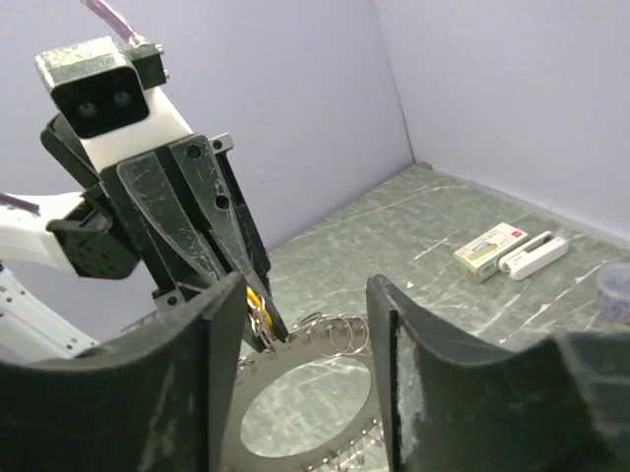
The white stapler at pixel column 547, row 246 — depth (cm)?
60.2 cm or so.

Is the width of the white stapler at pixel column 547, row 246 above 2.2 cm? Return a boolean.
True

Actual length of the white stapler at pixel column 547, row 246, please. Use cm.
Around 10.7 cm, longest side.

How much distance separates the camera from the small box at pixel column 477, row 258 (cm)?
About 62.0 cm from the camera.

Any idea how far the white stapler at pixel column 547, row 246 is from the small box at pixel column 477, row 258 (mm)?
Straight line: 107 mm.

